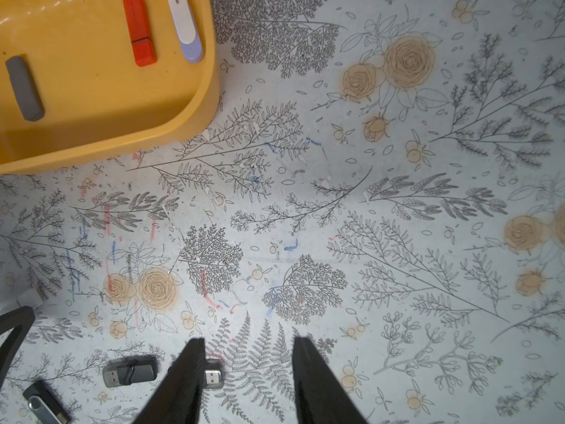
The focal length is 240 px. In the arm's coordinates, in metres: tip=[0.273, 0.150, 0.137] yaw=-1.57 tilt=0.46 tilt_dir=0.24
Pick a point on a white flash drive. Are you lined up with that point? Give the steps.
White flash drive: at (193, 45)
Spot straight below the gripper: (266, 270)
Error right in the picture ≈ -0.061 m
Error up in the picture ≈ 0.182 m
Picture right, in the arm's axes = (cos(yaw), sin(yaw)) = (cos(-1.57), sin(-1.57)) = (0.001, -1.000)
Picture up, in the arm's axes = (-sin(yaw), cos(yaw)) = (1.000, 0.001)
Move = error right · picture right + error up · picture up = -0.061 · (0.001, -1.000) + 0.182 · (1.000, 0.001) = (0.182, 0.061) m
New position = tip + move = (0.273, 0.150) + (0.182, 0.061) = (0.455, 0.211) m
Length of the move = √(0.182² + 0.061²) = 0.192 m
Lined up (within 0.02 m)? 0.192 ≥ 0.02, so no
